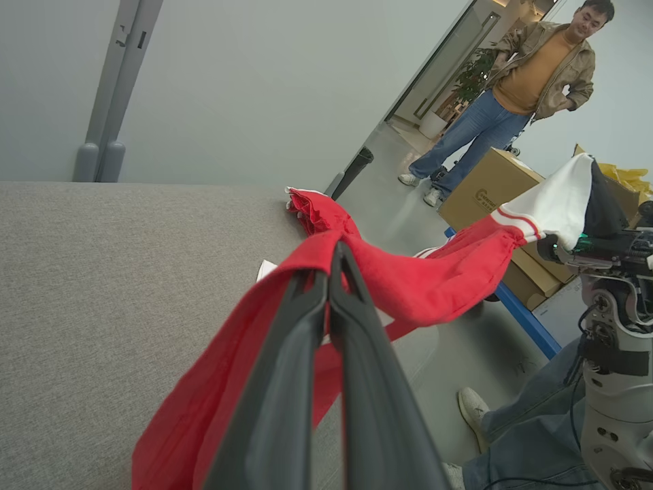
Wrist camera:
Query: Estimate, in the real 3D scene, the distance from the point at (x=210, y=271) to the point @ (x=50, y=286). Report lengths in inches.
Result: 7.0 in.
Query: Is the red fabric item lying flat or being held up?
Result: The red fabric item is being held up by grippers, with part of it draping downwards.
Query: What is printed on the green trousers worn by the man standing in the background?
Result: The man standing in the background is wearing blue trousers rather than green ones, and no print is discernible on them.
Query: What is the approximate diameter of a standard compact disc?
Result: A standard compact disc is approximately 12 centimetres in diameter.
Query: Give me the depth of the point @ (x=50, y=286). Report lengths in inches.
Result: 12.1 in.
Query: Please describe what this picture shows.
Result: The picture shows robotic grippers handling a red and white piece of fabric over a grey surface, while a man stands in the background near some cardboard boxes.
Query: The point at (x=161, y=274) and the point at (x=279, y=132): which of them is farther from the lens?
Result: The point at (x=279, y=132).
